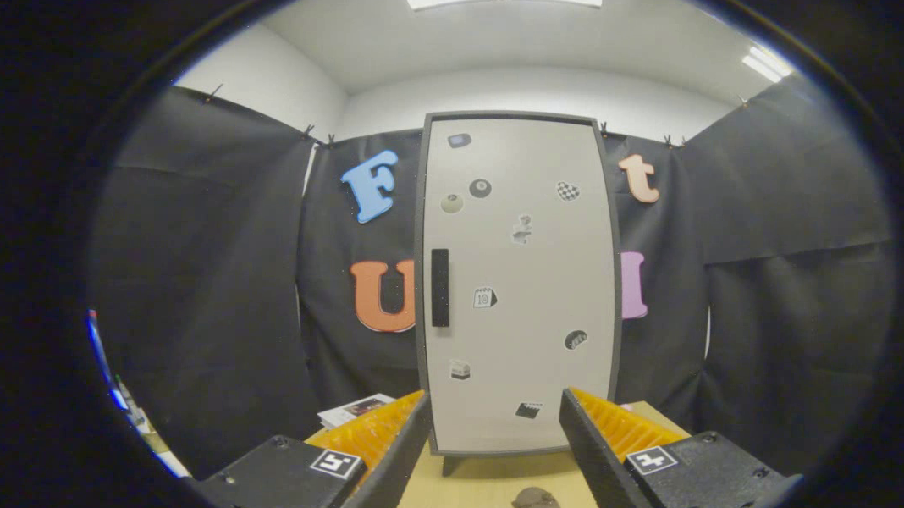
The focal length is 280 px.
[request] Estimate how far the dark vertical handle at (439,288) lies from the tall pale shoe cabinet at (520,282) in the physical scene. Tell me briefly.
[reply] Close to 13.5 centimetres.
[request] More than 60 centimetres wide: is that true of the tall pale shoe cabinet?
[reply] no
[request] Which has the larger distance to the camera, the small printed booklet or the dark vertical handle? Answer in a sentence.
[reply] The small printed booklet is deeper.
